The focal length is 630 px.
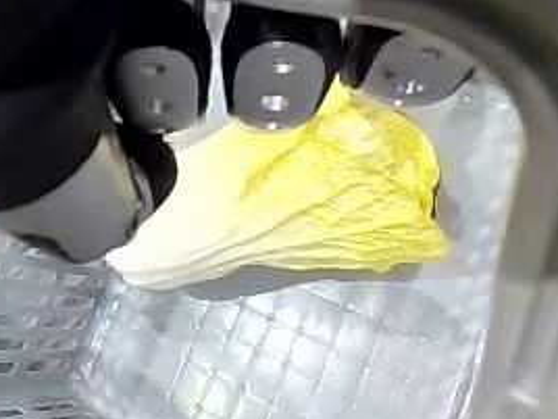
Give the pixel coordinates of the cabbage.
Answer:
[319, 203]

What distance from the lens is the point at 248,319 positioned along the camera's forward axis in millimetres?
370

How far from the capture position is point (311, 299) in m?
0.359

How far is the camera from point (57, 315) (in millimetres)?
386

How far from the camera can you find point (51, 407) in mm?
368

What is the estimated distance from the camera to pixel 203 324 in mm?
386

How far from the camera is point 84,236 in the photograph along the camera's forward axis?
10.0 cm

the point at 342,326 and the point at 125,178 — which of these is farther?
the point at 342,326

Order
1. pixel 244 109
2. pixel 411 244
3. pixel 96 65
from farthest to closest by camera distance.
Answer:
1. pixel 411 244
2. pixel 244 109
3. pixel 96 65

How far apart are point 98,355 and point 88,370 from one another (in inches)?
0.47

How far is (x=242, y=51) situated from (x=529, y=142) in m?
0.039

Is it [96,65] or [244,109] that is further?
[244,109]

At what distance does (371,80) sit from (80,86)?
47 mm

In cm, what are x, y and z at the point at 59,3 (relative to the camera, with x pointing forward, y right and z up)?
(5.8, -2.2, 2.1)

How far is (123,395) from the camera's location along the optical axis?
0.396m

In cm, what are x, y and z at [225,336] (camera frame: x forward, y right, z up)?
(37.5, -3.2, -7.4)

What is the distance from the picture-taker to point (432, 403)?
0.333m

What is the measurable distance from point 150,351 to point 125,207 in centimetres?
31.4
